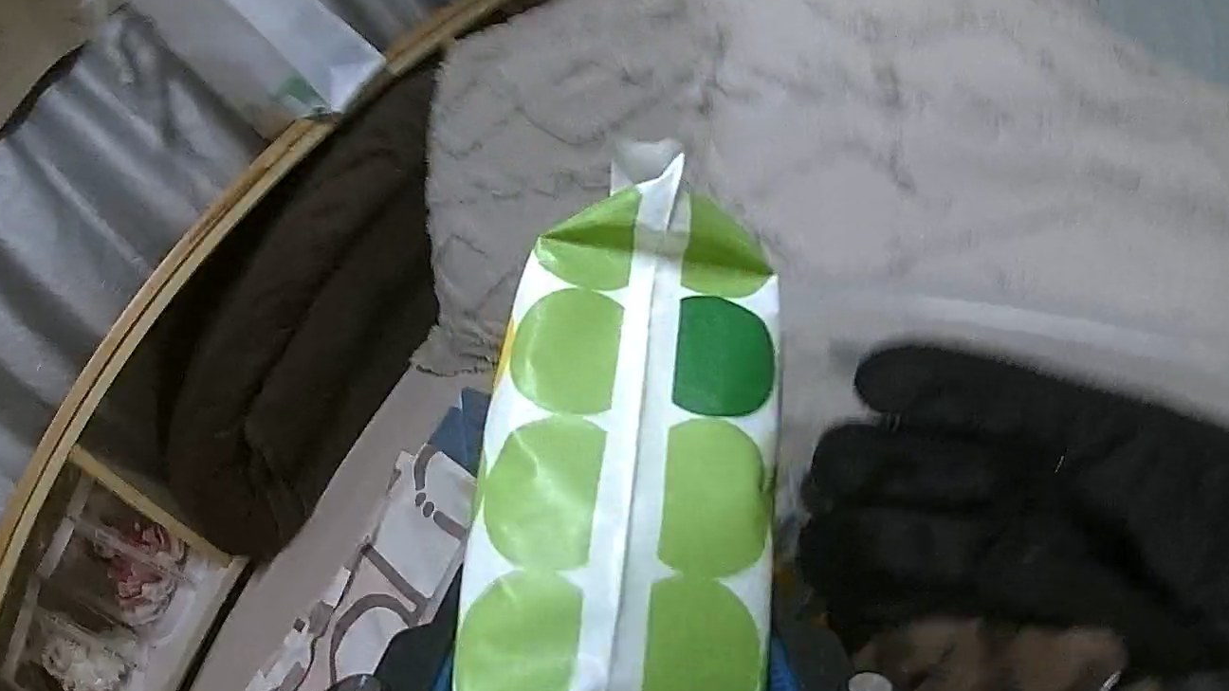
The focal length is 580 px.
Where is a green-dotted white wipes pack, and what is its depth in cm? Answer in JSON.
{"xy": [624, 586], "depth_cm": 8.6}
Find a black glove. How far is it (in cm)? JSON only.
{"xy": [1060, 500], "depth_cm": 14.0}
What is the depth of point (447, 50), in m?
0.642
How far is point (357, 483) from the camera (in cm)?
57.5
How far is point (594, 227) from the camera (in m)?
0.110
